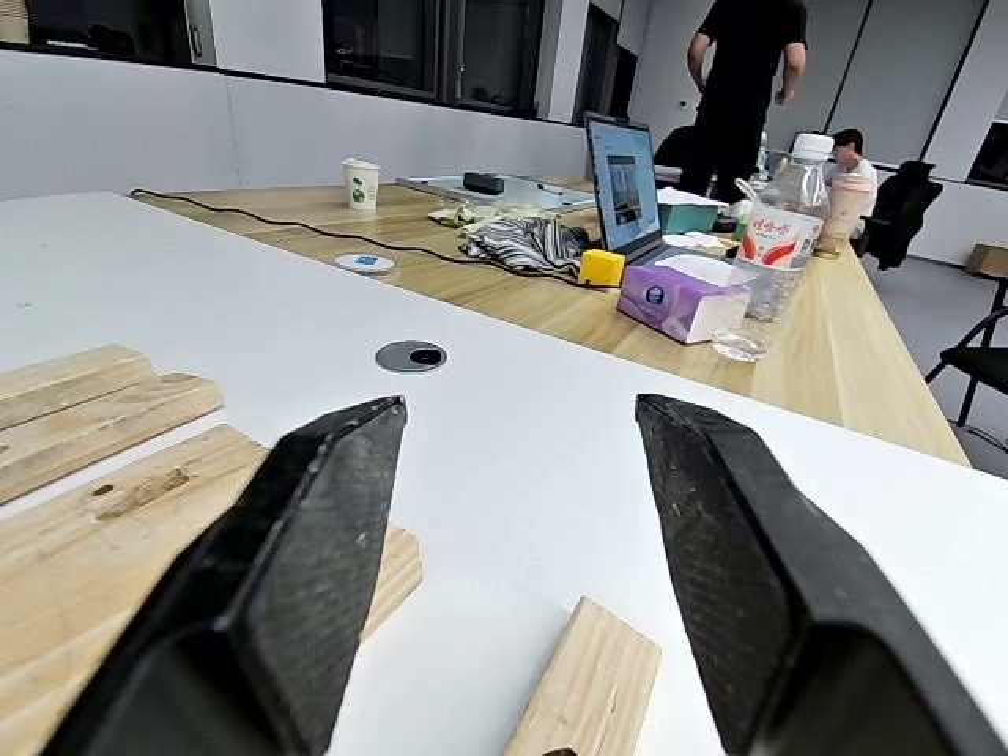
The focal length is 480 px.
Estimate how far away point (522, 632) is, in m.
0.204
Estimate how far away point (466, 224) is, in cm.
98.7
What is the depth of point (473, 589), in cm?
21.9
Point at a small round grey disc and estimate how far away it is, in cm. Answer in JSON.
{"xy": [403, 355], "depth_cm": 42.3}
